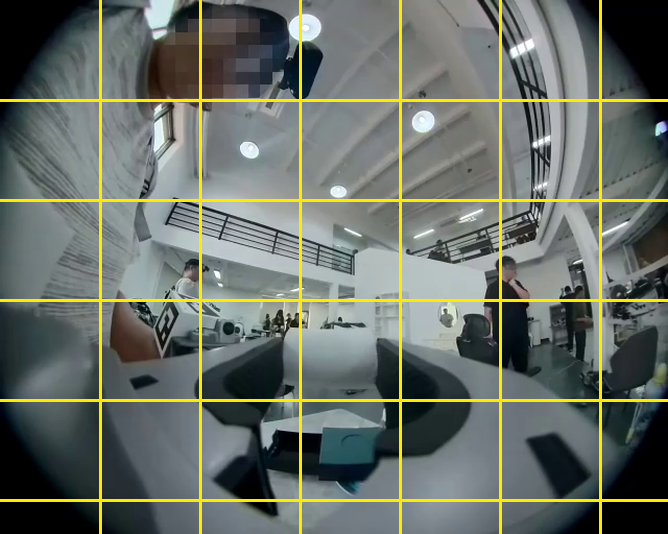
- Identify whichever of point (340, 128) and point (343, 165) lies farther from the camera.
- point (343, 165)
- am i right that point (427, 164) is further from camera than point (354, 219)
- no
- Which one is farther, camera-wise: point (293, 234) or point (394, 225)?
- point (394, 225)
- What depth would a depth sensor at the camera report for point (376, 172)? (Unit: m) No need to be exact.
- approx. 4.9 meters
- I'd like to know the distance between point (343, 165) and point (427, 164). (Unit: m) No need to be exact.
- approx. 2.9 meters
